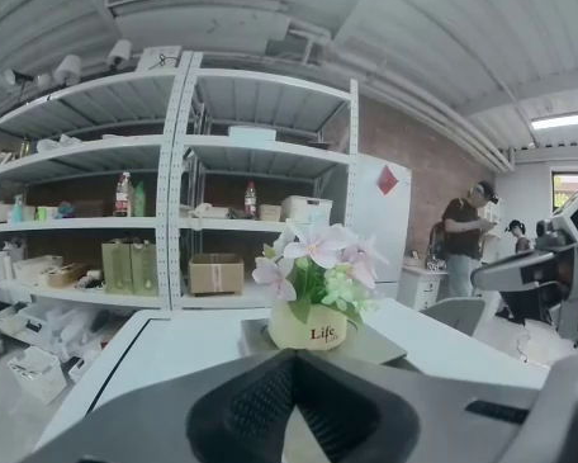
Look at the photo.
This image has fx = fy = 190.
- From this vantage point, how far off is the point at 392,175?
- 1.22 m
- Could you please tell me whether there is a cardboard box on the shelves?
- Yes, there is a brown cardboard box on one of the lower shelves.
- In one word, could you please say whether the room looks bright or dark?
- Bright
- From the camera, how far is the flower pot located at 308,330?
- 0.24 m
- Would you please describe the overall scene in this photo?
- The photo shows a workshop-like room with a pot of pale flowers on a white table in front of a robot gripper. Behind the table are white metal shelves holding boxes, bottles and other items, set against a brick wall. On the right, a person in a dark top and cap stands near some equipment, with another person farther back.
